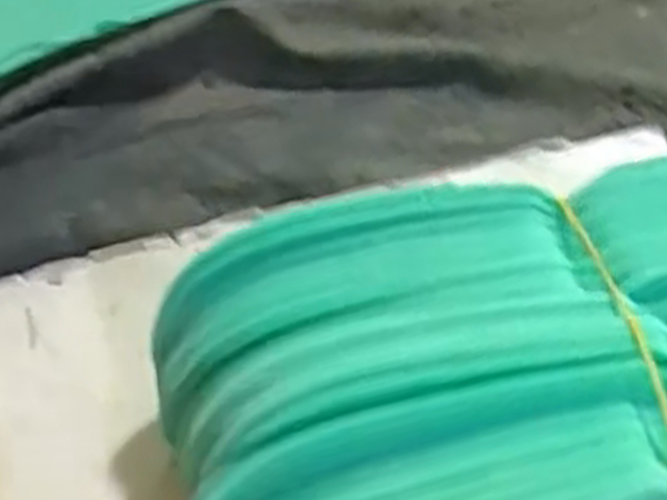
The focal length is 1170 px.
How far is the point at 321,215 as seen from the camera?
1.094 ft

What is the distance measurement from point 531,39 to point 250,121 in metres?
0.121

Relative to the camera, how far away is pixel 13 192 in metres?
0.462

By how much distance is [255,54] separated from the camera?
0.484 meters

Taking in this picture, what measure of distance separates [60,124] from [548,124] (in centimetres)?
19.6

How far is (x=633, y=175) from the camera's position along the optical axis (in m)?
0.340

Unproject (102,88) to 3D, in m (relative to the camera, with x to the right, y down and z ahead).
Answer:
(-0.093, -0.065, 0.481)

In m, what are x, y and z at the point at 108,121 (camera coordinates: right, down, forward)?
(-0.090, -0.052, 0.479)

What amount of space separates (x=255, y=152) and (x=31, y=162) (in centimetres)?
9.0

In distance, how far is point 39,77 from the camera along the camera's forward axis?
0.471 metres

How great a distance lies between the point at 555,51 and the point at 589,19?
2.7 centimetres

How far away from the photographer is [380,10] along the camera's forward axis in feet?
1.655

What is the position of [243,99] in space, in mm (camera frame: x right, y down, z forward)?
(-37, -61, 479)

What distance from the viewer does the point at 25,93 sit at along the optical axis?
0.469 metres

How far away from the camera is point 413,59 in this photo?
0.484 metres

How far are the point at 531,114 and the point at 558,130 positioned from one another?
1.8cm

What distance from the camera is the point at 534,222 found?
33.7cm

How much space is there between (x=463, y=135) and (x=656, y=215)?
0.139 meters
